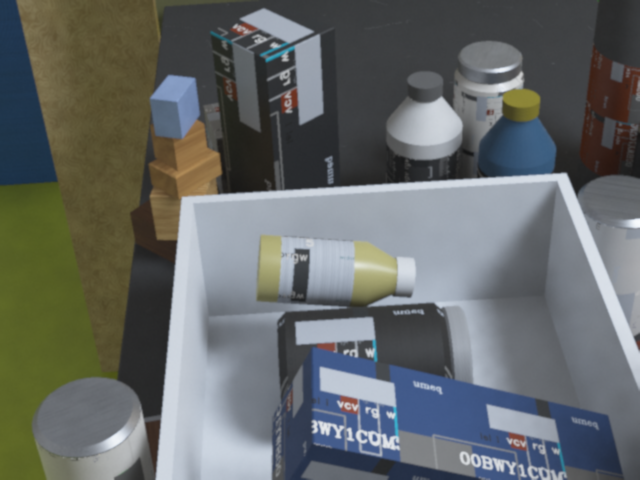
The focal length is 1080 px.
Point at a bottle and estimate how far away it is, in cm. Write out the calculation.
Location: (329, 272)
Edges: (257, 267), (414, 277)
Apparent size = sqrt((414 - 257)^2 + (277 - 267)^2) = 157 px
Actual size ≈ 11.6 cm
Depth = focal length * actual size / apparent size = 1080 * 11.6 / 157 = 79.8 cm
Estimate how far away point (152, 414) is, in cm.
82.5
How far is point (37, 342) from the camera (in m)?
2.177
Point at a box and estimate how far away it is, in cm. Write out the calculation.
Location: (277, 101)
Edges: (218, 100), (336, 93)
Apparent size = sqrt((336 - 218)^2 + (100 - 93)^2) = 118 px
Actual size ≈ 10.1 cm
Depth = focal length * actual size / apparent size = 1080 * 10.1 / 118 = 92.4 cm
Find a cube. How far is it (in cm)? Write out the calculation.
Location: (181, 148)
Edges: (154, 148), (205, 142)
Apparent size = sqrt((205 - 154)^2 + (148 - 142)^2) = 51 px
Actual size ≈ 4.4 cm
Depth = focal length * actual size / apparent size = 1080 * 4.4 / 51 = 93.2 cm
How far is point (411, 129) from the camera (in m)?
0.922
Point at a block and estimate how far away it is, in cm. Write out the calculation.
Location: (175, 107)
Edges: (170, 75), (179, 138)
Apparent size = sqrt((179 - 170)^2 + (138 - 75)^2) = 64 px
Actual size ≈ 5.4 cm
Depth = focal length * actual size / apparent size = 1080 * 5.4 / 64 = 91.1 cm
